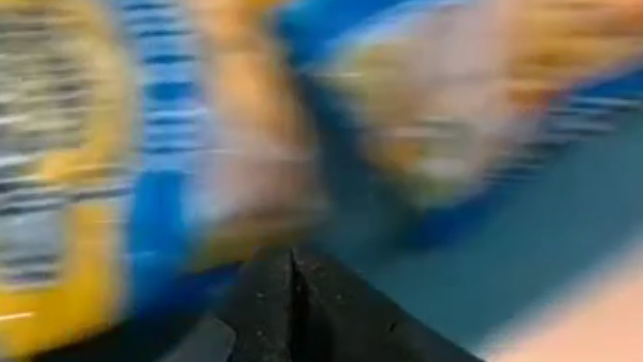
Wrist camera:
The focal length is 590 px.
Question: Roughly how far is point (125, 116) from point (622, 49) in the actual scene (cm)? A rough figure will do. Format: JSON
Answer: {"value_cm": 13}

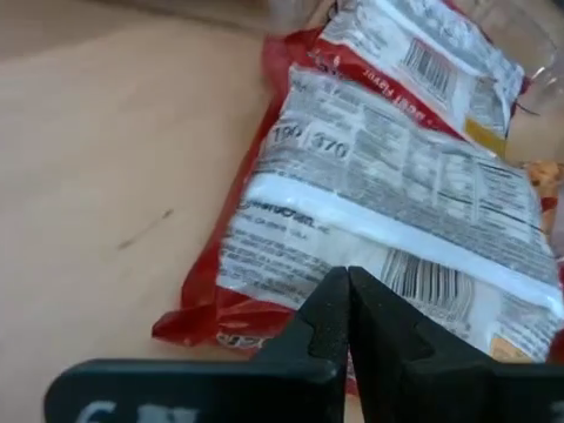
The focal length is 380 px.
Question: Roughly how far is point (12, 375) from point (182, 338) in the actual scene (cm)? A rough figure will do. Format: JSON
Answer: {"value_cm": 4}

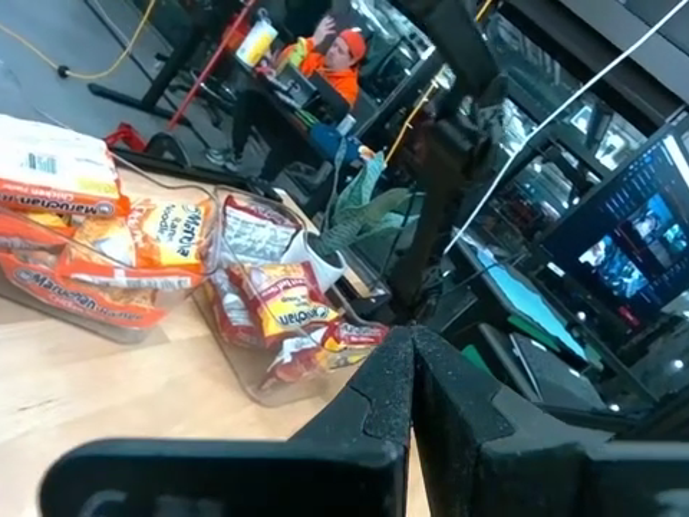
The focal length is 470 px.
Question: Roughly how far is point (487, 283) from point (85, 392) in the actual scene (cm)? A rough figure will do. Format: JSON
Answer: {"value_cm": 107}

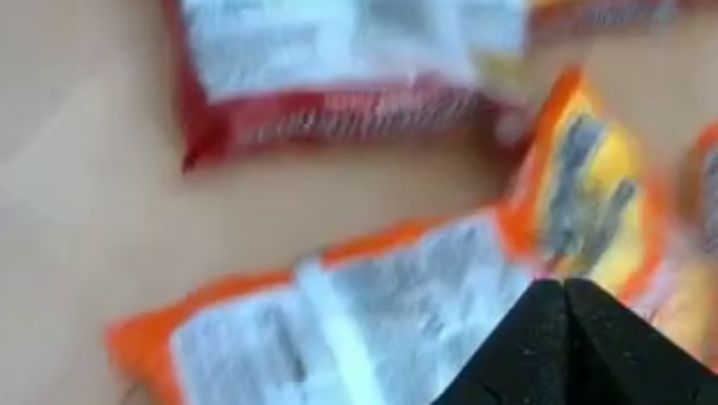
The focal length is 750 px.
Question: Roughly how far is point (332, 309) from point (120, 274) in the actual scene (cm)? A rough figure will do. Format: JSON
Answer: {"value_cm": 6}

